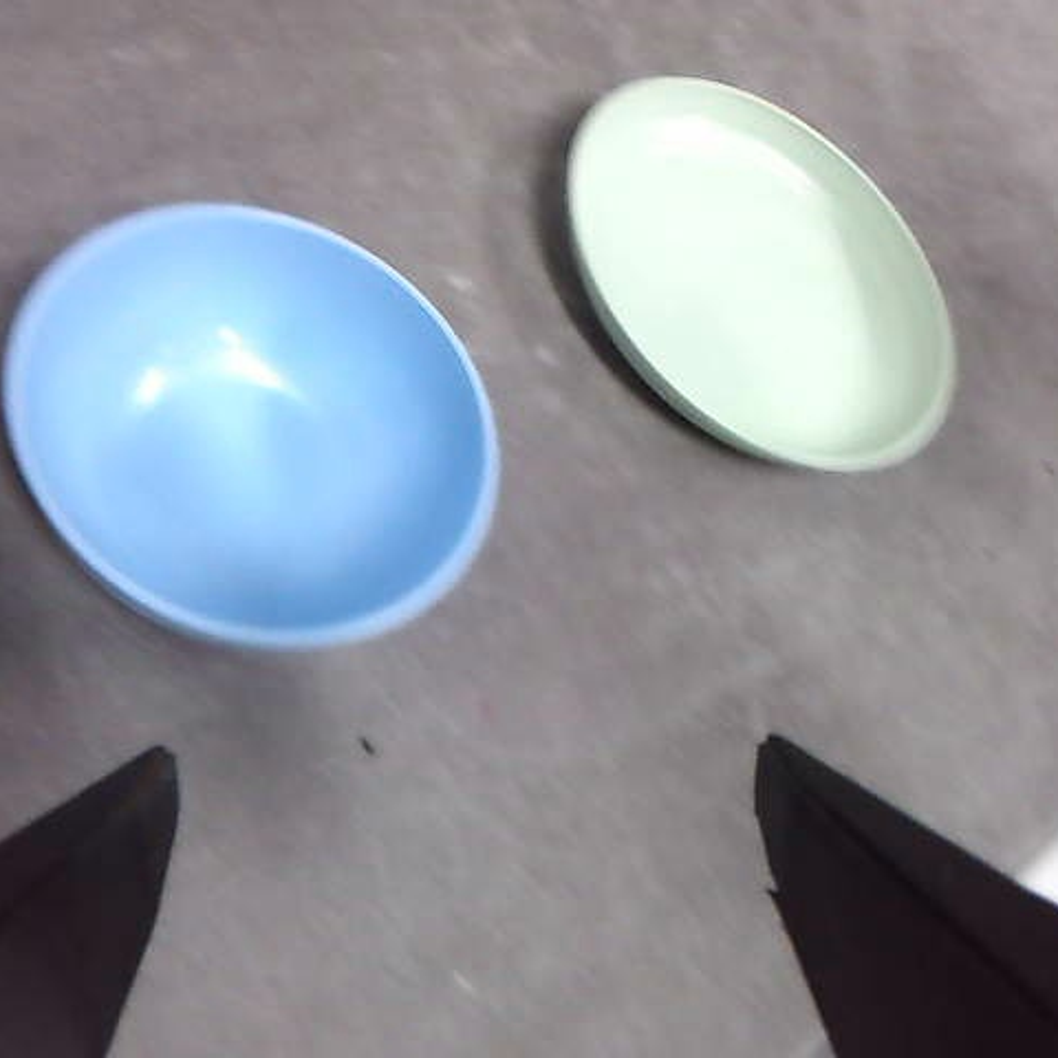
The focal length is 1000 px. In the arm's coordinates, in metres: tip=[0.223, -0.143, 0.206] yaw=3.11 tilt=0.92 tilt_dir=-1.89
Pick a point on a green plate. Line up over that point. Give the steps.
Green plate: pixel (754, 274)
Where the gripper would land: (235, 953)
Error right in the image: about 0.207 m
Error up in the image: about 0.302 m
Image right, in the arm's axes = (cos(yaw), sin(yaw)) = (cos(3.11), sin(3.11)) = (-1.000, 0.032)
Image up, in the arm's axes = (-sin(yaw), cos(yaw)) = (-0.032, -1.000)
Move = error right * image right + error up * image up = 0.207 * (-1.000, 0.032) + 0.302 * (-0.032, -1.000) = (-0.217, -0.295) m
Target = tip + move = (0.223, -0.143) + (-0.217, -0.295) = (0.006, -0.438) m
Distance to move = sqrt((-0.217)^2 + (-0.295)^2) = 0.366 m
Lined up before moving (within 0.02 m)? 0.366 >= 0.02, so no
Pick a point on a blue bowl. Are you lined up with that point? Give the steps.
Blue bowl: pixel (250, 424)
Where the gripper would land: (235, 953)
Error right in the image: about -0.017 m
Error up in the image: about 0.157 m
Image right, in the arm's axes = (cos(yaw), sin(yaw)) = (cos(3.11), sin(3.11)) = (-1.000, 0.032)
Image up, in the arm's axes = (-sin(yaw), cos(yaw)) = (-0.032, -1.000)
Move = error right * image right + error up * image up = -0.017 * (-1.000, 0.032) + 0.157 * (-0.032, -1.000) = (0.012, -0.158) m
Target = tip + move = (0.223, -0.143) + (0.012, -0.158) = (0.235, -0.301) m
Distance to move = sqrt(0.012^2 + (-0.158)^2) = 0.158 m
Lined up (within 0.02 m)? 0.158 >= 0.02, so no
